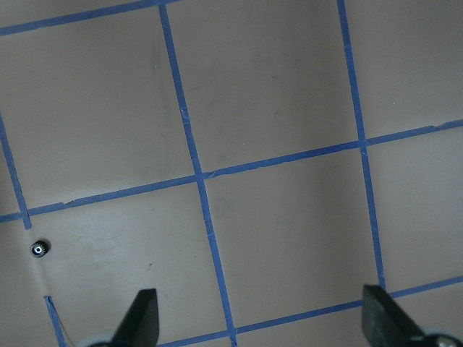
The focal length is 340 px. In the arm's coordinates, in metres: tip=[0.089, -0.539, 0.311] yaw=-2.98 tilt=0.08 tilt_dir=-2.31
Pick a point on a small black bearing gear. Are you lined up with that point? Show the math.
Small black bearing gear: at (40, 247)
Where the gripper would land: (228, 200)
Error right in the image ≈ -0.263 m
Error up in the image ≈ -0.057 m
Image right, in the arm's axes = (cos(yaw), sin(yaw)) = (cos(-2.98), sin(-2.98)) = (-0.987, -0.161)
Image up, in the arm's axes = (-sin(yaw), cos(yaw)) = (0.161, -0.987)
Move = error right * image right + error up * image up = -0.263 * (-0.987, -0.161) + (-0.057) * (0.161, -0.987) = (0.250, 0.099) m
Goal = tip + move = (0.089, -0.539) + (0.250, 0.099) = (0.339, -0.440) m
Distance to move = sqrt(0.250^2 + 0.099^2) = 0.269 m
Lined up (within 0.02 m)? 0.269 >= 0.02, so no
